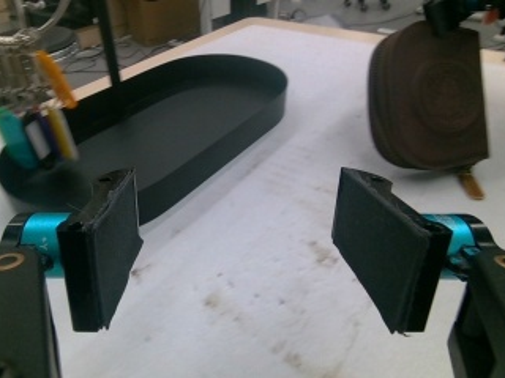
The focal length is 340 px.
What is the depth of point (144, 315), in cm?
18.9
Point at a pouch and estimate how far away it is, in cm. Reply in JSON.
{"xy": [430, 103], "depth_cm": 24.5}
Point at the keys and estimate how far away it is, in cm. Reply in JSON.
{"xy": [33, 118], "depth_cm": 25.5}
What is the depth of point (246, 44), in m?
0.527
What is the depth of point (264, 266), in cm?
20.9
